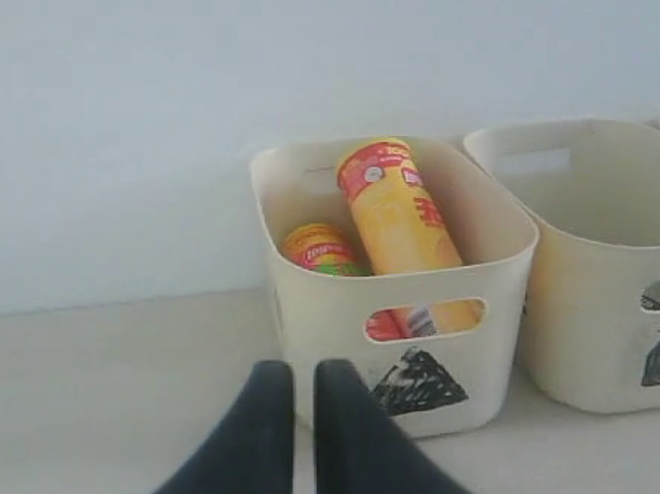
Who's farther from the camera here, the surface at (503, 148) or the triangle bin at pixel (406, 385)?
Between the surface at (503, 148) and the triangle bin at pixel (406, 385), the one lying at greater depth is the surface at (503, 148).
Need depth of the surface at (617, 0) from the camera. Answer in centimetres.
The camera depth at the surface at (617, 0) is 63.4 centimetres.
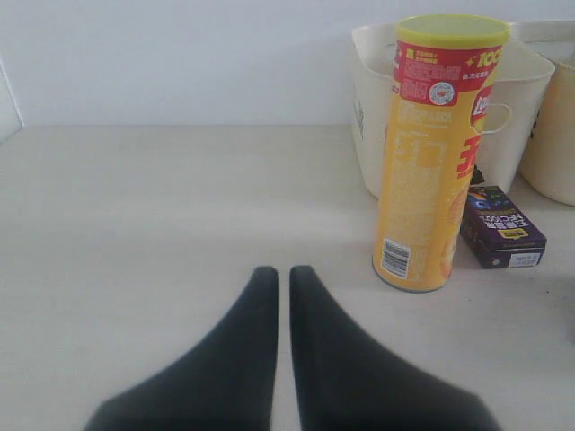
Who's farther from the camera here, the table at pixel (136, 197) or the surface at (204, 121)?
Between the table at pixel (136, 197) and the surface at (204, 121), the one lying at greater depth is the surface at (204, 121).
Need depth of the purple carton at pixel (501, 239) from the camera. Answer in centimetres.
The camera depth at the purple carton at pixel (501, 239) is 37.0 centimetres.
